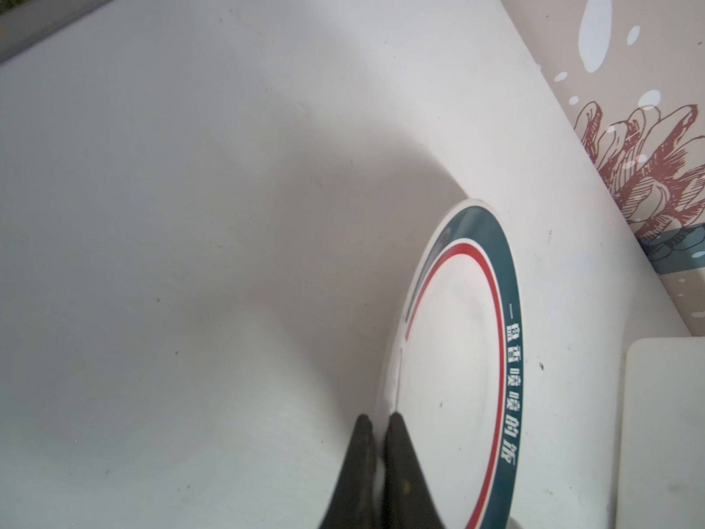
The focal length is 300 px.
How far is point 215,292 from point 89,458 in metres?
0.06

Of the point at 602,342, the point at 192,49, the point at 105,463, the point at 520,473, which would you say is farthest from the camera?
the point at 602,342

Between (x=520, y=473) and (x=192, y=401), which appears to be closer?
(x=192, y=401)

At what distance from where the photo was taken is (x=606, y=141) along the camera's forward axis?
12.88 inches

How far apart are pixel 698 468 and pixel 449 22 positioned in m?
0.39

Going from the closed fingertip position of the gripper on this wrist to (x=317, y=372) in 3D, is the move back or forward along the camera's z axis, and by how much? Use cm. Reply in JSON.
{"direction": "forward", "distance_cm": 4.8}

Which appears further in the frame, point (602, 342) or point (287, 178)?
point (602, 342)

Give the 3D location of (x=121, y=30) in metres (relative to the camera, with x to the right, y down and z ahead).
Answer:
(-0.089, -0.085, 0.122)

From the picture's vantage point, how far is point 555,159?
11.37 inches

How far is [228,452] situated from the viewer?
12.2cm

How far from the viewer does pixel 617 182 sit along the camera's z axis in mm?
355

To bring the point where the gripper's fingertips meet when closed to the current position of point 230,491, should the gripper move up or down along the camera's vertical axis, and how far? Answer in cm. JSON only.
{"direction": "down", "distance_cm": 3.3}

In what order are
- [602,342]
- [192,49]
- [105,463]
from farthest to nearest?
[602,342]
[192,49]
[105,463]

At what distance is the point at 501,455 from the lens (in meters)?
0.19

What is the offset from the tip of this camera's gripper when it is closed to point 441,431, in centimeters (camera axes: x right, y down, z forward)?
(4.5, 4.2, 7.6)

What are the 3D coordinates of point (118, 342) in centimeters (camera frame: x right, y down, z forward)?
(-8.0, 2.5, 11.0)

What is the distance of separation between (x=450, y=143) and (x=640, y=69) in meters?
0.24

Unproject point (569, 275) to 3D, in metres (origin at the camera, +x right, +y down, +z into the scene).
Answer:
(0.213, 0.010, 0.274)

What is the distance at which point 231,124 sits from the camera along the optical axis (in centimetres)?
13.7

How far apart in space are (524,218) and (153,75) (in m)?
0.26

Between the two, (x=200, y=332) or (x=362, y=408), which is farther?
(x=362, y=408)

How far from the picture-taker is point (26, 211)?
10.3cm

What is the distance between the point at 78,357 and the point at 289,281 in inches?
2.88

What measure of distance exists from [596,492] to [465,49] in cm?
37.5

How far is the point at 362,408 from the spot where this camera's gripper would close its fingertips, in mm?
60

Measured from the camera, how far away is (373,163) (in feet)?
0.57

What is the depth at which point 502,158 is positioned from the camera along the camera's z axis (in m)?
0.24
